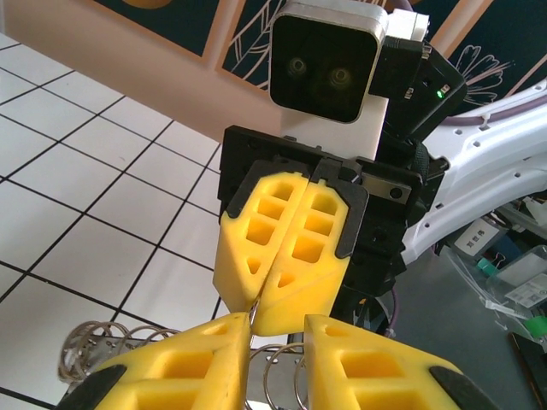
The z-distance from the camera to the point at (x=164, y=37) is 63.4 centimetres.
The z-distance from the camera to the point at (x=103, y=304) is 36.0 centimetres.
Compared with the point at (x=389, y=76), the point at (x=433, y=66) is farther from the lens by 6.0 centimetres.
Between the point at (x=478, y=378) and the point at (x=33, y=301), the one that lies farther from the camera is the point at (x=478, y=378).
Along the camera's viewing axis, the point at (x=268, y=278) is 11.4 centimetres out.
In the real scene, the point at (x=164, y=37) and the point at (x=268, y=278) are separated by 65.5 centimetres, point to point.
